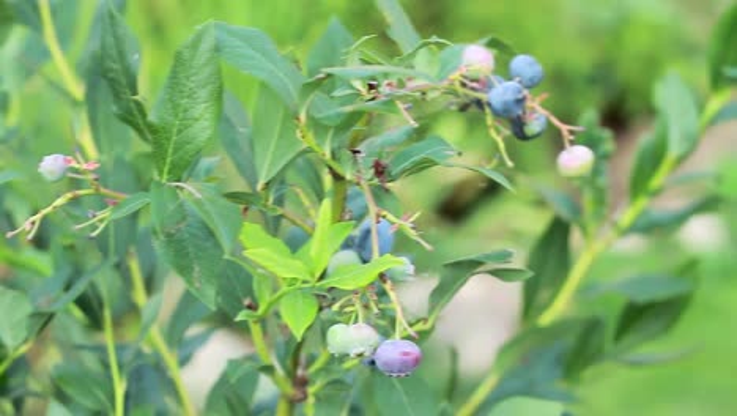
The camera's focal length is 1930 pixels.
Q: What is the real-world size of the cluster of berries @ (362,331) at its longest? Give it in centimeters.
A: 4.2
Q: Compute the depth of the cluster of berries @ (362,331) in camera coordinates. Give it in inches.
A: 20.9
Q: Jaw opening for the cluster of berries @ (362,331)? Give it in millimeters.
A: 28
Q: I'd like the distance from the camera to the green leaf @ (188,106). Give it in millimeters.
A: 540
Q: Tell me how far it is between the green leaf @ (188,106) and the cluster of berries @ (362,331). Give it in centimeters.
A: 8.0
